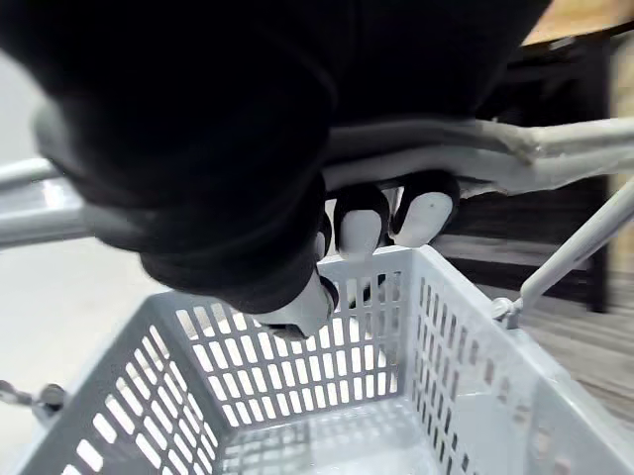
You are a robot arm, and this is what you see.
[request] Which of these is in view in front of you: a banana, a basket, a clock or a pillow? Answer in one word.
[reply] Basket
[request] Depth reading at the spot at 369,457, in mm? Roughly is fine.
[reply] About 311mm.
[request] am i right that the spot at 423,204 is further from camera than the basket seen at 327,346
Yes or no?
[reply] No
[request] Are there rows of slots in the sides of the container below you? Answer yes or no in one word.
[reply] Yes
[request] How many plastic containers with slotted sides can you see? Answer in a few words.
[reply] Just one
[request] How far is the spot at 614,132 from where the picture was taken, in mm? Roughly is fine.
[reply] Somewhere near 99mm.
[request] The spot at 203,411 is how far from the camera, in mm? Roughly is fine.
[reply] Estimated at 324mm.
